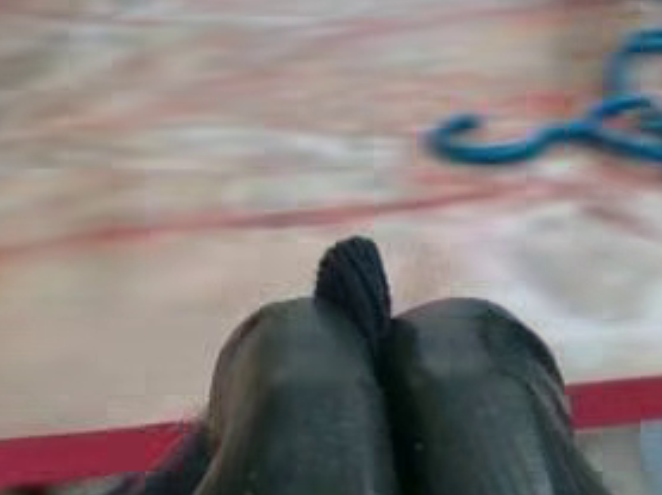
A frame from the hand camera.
Question: quick q: the spot at pixel column 413, row 208 under 20 cm from the cam? (yes/no)
Answer: No

Question: is the spot at pixel column 105, row 284 behind the spot at pixel column 406, row 86 depth-wise
(yes/no)
Answer: No

Question: The spot at pixel column 460, row 262 is how far from the camera? Use cm.
Answer: Looking through the camera, the spot at pixel column 460, row 262 is about 37.4 cm away.

